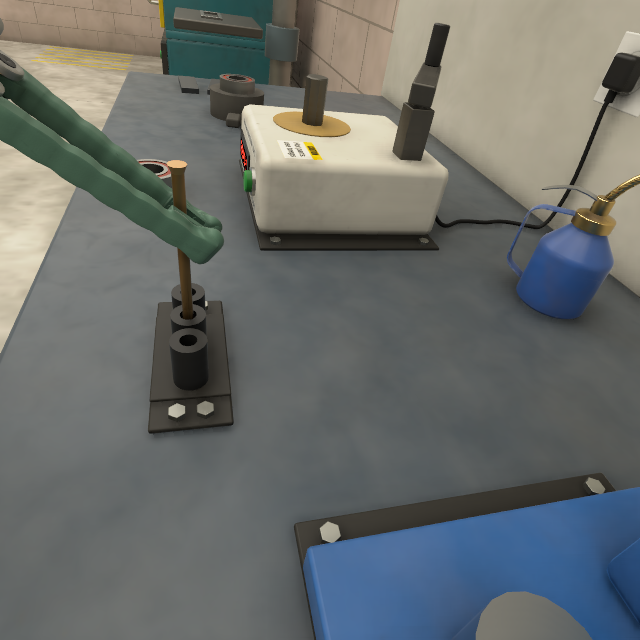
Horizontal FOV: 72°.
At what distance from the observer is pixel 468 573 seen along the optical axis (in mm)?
236

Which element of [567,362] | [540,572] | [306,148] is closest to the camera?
[540,572]

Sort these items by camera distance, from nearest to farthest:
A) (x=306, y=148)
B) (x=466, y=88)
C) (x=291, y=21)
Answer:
(x=306, y=148) < (x=466, y=88) < (x=291, y=21)

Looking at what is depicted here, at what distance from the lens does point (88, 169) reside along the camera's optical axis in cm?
23.2

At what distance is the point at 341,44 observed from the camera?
1.71 metres

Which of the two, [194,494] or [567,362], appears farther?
[567,362]

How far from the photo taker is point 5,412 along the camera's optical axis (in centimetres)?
30.8

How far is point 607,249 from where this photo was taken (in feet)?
1.49

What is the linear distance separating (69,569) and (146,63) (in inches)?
236.61

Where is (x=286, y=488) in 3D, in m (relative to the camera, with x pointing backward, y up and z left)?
(-0.292, -0.113, 0.022)

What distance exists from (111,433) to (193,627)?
139mm

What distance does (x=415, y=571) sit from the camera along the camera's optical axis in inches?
9.17

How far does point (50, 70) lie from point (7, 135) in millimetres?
5279

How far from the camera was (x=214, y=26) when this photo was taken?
1.39m

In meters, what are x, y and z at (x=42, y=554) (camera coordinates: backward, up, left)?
(-0.242, -0.130, 0.154)

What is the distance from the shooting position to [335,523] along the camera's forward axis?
273 millimetres

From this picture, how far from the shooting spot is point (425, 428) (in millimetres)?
347

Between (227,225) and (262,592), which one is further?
(227,225)

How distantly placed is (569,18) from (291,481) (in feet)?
2.49

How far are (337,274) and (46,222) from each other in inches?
84.09

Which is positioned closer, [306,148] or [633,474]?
[633,474]

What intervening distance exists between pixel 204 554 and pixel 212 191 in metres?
0.51

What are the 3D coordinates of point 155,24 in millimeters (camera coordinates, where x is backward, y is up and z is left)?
(-5180, 3514, 1956)
